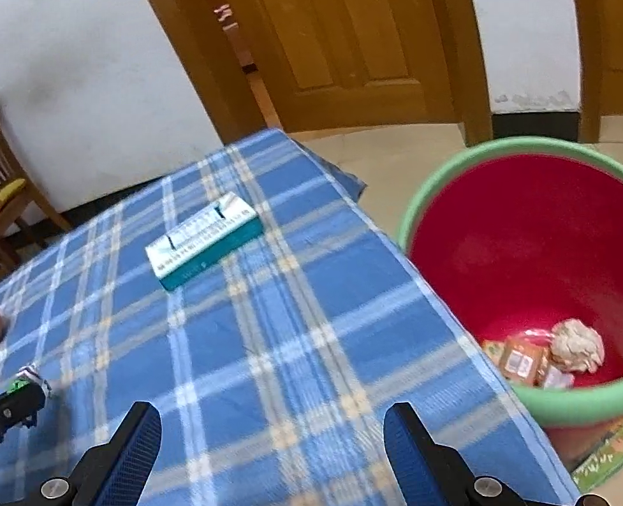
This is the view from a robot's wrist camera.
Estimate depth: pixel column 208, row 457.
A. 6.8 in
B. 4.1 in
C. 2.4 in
A.
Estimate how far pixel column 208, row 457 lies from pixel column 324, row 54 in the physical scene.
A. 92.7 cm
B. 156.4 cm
B.
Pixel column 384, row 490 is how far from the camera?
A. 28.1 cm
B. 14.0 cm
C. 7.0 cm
B.
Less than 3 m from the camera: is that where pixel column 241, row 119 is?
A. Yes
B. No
A.
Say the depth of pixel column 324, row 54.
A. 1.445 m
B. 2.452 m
A.
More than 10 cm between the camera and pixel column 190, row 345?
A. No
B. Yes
B.
